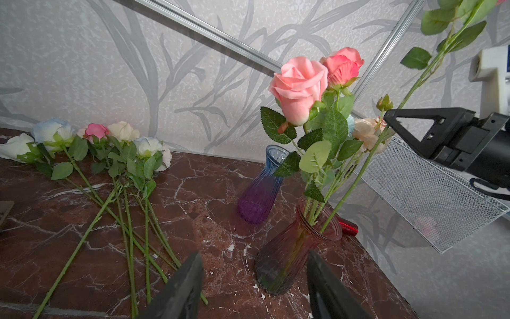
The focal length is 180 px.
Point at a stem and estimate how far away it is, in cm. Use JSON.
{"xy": [98, 216], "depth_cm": 37.1}
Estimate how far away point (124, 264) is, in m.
0.343
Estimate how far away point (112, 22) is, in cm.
43.8
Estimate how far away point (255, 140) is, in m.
0.833
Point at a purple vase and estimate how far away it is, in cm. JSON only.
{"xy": [255, 202], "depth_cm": 51.6}
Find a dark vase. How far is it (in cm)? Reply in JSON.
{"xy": [280, 259], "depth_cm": 38.3}
